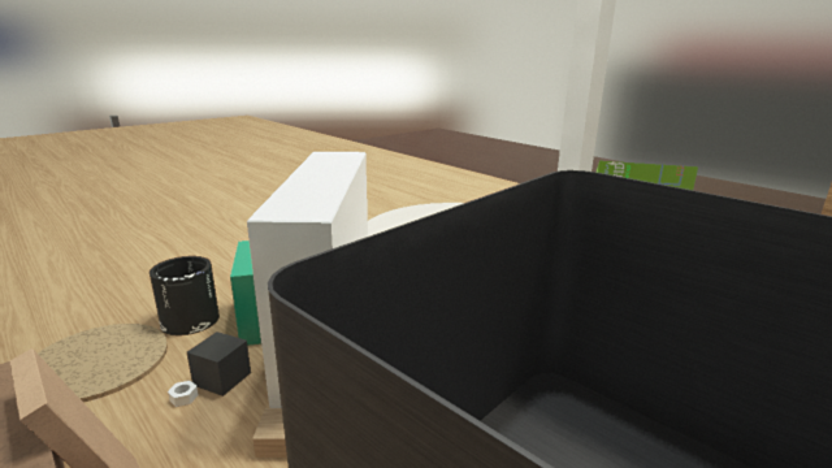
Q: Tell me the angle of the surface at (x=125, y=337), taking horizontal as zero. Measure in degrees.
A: 0°
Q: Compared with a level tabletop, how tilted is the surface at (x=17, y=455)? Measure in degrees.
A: 0°
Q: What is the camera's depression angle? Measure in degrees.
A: 22°
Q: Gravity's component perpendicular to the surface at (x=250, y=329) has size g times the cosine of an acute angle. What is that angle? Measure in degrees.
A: 90°
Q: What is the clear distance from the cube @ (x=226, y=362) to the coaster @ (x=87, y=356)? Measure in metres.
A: 0.04 metres
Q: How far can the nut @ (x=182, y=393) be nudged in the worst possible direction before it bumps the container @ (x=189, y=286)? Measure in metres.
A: 0.08 metres
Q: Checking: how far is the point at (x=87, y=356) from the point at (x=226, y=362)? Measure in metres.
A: 0.13 metres
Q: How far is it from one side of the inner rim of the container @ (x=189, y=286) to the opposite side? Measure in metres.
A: 0.04 metres
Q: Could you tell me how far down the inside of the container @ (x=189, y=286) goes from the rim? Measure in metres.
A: 0.05 metres
